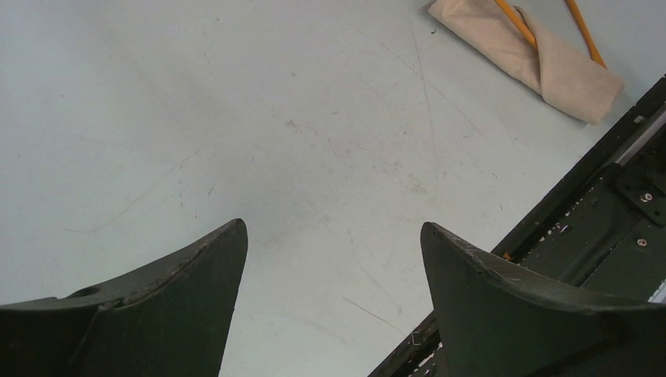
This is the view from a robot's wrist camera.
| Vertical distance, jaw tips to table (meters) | 0.226 |
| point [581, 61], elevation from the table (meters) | 0.025 |
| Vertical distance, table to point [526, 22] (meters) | 0.024 |
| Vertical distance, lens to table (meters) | 0.374 |
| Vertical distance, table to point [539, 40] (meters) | 0.028 |
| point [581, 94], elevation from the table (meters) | 0.023 |
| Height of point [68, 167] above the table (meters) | 0.000 |
